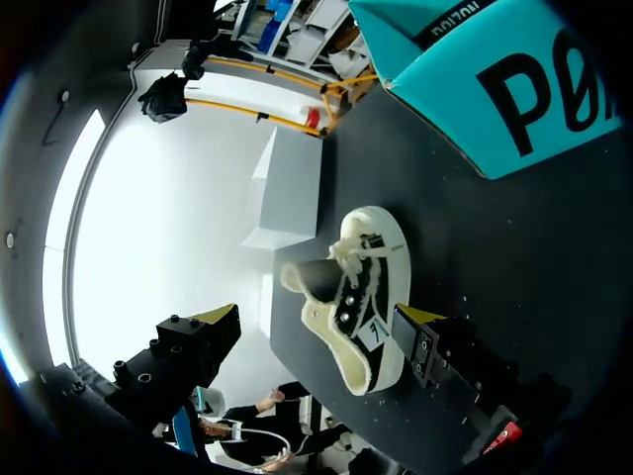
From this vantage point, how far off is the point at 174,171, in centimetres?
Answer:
134.8
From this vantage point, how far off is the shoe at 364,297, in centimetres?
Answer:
22.0
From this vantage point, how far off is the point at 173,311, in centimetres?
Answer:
124.9
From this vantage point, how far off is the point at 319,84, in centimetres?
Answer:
163.8
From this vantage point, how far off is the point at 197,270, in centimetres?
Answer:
137.2
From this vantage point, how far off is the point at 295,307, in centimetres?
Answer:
56.3
